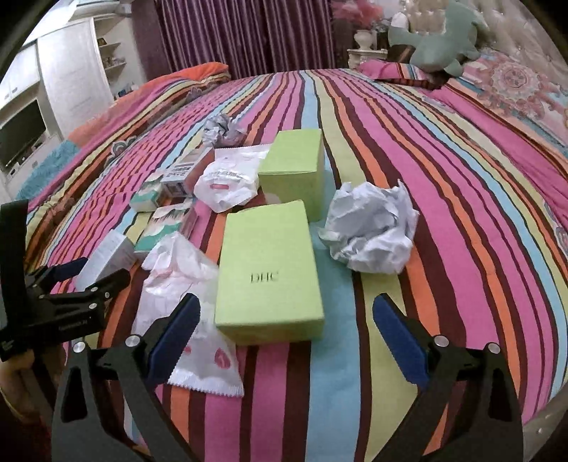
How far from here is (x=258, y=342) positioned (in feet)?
0.39

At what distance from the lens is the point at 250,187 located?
20.3cm

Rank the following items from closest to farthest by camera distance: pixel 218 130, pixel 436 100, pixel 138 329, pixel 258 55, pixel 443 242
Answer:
pixel 138 329 < pixel 443 242 < pixel 218 130 < pixel 436 100 < pixel 258 55

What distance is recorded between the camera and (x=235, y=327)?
0.323ft

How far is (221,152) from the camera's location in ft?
0.87

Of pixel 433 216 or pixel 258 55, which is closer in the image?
pixel 433 216

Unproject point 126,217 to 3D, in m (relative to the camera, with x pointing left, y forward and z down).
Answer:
(0.236, 0.254, -0.023)

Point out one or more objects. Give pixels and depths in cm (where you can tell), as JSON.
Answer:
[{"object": "green plush toy", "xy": [436, 38]}, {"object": "crumpled white paper ball", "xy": [373, 227], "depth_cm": 13.1}, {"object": "green DHC box", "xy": [269, 269], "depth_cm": 11.4}, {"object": "TV", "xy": [21, 131]}, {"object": "white wrapper", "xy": [179, 272], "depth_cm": 12.9}]

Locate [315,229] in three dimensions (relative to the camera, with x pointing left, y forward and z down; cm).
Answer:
(-2.4, 19.1, -0.4)

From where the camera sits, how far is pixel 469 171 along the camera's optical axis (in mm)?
221

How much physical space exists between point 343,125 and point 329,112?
0.08 meters

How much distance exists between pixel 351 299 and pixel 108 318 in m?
0.23

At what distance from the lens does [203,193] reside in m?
0.22

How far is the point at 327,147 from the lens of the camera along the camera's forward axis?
0.947 feet

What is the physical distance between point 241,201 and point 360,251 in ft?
0.39

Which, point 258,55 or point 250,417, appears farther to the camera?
point 258,55

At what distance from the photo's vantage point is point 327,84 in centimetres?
63.3

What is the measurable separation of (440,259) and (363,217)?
87 millimetres
